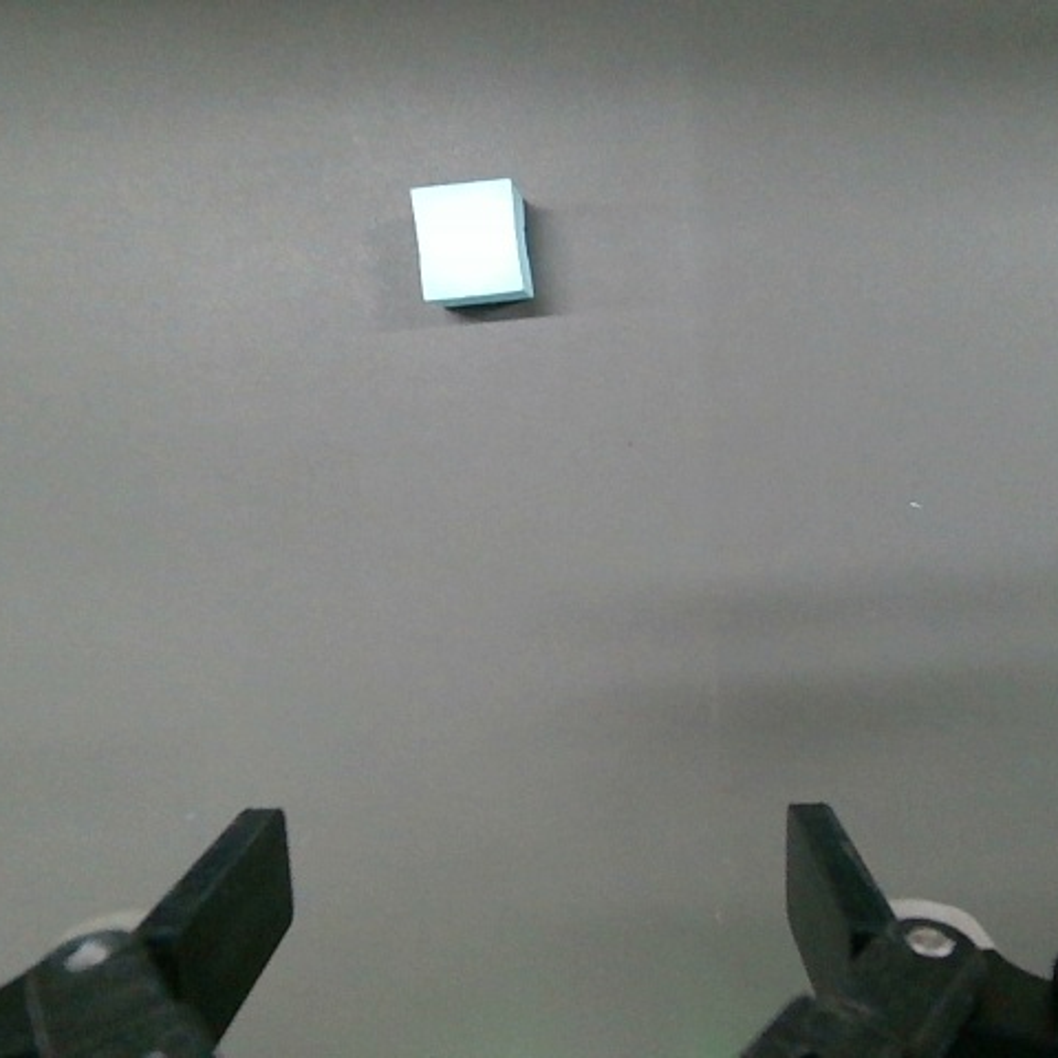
### Before I do anything, I need to know how wide the blue block is. Roughly is fine. Answer in a sentence.
To fit around the blue block, the fingers should spread 62 mm.

### From where this photo was taken, how far away is the blue block? Roughly is fine. Answer in a sentence.
The blue block lies at roughly 504 mm from the camera.

